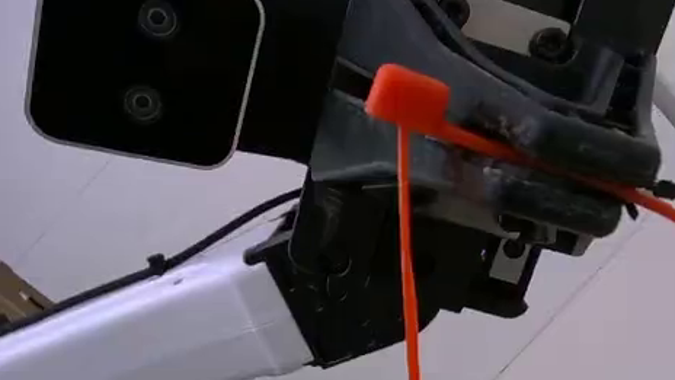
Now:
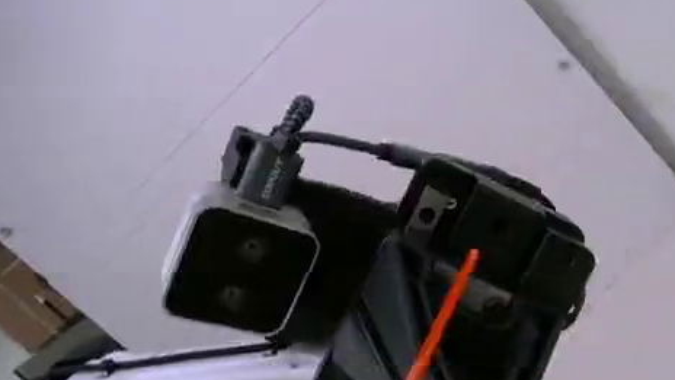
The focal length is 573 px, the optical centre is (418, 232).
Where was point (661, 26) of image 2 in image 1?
out of view
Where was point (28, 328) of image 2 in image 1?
hidden
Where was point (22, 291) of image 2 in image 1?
[6, 290]
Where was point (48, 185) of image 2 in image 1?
[6, 164]
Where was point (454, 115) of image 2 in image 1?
hidden
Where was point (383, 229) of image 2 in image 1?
moved
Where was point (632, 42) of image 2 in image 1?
out of view
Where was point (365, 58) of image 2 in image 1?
hidden
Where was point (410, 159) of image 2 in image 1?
moved
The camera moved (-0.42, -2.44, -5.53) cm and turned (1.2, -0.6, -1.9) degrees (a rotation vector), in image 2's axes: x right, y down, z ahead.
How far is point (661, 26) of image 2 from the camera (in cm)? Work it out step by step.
In image 1: out of view, so can't triangulate
Depth by eye ≈ 66.9 cm
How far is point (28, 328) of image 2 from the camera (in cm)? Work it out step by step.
In image 1: hidden, so can't triangulate
Depth by eye ≈ 266.0 cm
